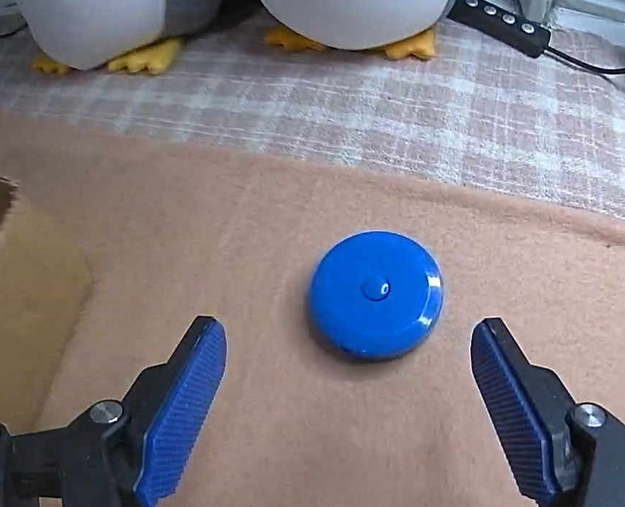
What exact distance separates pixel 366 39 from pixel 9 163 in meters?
0.250

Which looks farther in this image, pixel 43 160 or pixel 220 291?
pixel 43 160

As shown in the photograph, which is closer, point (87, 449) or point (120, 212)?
point (87, 449)

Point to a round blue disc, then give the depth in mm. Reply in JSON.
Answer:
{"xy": [376, 304], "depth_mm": 161}

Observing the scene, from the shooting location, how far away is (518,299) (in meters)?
0.165

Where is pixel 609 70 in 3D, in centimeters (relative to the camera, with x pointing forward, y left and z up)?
(20.7, -17.7, 10.6)

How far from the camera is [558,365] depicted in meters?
0.150

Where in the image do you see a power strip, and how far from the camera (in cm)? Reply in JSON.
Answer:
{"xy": [501, 21], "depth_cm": 23.0}

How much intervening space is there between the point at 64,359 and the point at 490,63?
0.903 ft

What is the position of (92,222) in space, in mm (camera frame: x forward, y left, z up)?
(216, 117, 14)

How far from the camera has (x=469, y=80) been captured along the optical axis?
0.730ft

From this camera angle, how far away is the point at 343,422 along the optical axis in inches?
6.16

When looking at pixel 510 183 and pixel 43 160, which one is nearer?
pixel 510 183

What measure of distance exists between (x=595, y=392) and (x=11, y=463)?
0.182 m

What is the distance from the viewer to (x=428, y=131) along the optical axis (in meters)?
0.211

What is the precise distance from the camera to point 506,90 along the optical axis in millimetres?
216

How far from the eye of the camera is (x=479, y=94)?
0.713 feet

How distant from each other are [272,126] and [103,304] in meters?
0.124

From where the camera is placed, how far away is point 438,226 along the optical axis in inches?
7.28
